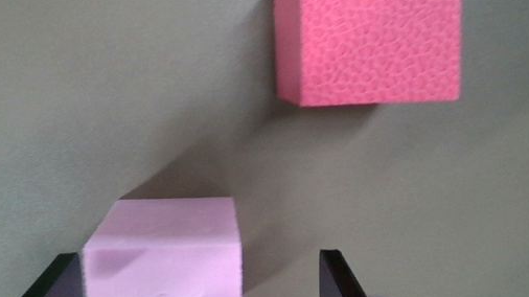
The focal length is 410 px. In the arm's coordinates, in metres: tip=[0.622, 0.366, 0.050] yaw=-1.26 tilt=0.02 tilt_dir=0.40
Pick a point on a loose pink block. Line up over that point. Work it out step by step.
Loose pink block: at (166, 282)
Spot straight below the gripper: (200, 258)
Offset right in the picture ≈ -0.013 m
Offset up in the picture ≈ -0.008 m
Picture right, in the arm's axes = (cos(yaw), sin(yaw)) = (cos(-1.26), sin(-1.26)) = (0.306, -0.952)
Picture up, in the arm's axes = (-sin(yaw), cos(yaw)) = (0.952, 0.306)
Move = offset right × picture right + offset up × picture up = -0.013 × (0.306, -0.952) + (-0.008) × (0.952, 0.306) = (-0.012, 0.010) m
Goal = tip + move = (0.622, 0.366) + (-0.012, 0.010) = (0.610, 0.376) m
Length of the move = √((-0.012)² + 0.010²) = 0.016 m
Lined up before the move (within 0.02 m)? 0.016 < 0.02, so yes
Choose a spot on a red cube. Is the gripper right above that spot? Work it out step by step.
Red cube: at (372, 20)
Spot straight below the gripper: (200, 258)
Offset right in the picture ≈ 0.066 m
Offset up in the picture ≈ 0.093 m
Picture right, in the arm's axes = (cos(yaw), sin(yaw)) = (cos(-1.26), sin(-1.26)) = (0.306, -0.952)
Picture up, in the arm's axes = (-sin(yaw), cos(yaw)) = (0.952, 0.306)
Move = offset right × picture right + offset up × picture up = 0.066 × (0.306, -0.952) + 0.093 × (0.952, 0.306) = (0.109, -0.034) m
Goal = tip + move = (0.622, 0.366) + (0.109, -0.034) = (0.731, 0.332) m
Length of the move = √(0.109² + (-0.034)²) = 0.114 m
Lined up (within 0.02 m)? 0.114 ≥ 0.02, so no
